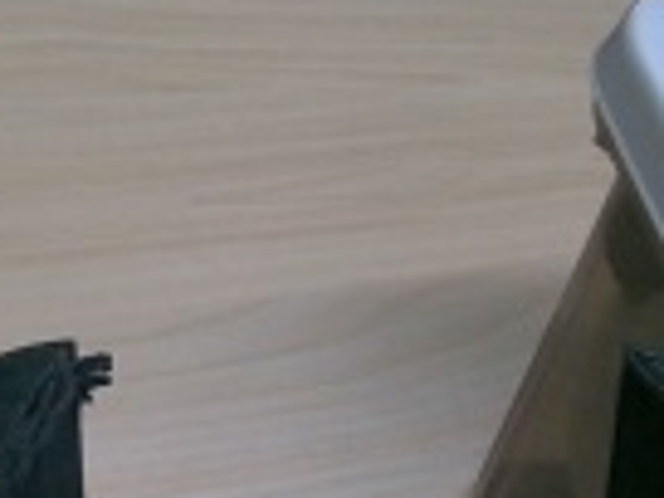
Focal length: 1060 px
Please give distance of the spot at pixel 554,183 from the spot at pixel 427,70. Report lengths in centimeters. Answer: 7.7 cm
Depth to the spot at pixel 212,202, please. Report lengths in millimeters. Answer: 360 mm
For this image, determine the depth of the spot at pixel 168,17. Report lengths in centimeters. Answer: 43.8 cm
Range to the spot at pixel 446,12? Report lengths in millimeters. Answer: 504 mm
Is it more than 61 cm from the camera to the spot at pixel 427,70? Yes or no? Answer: No
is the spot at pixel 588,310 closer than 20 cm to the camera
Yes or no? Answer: No
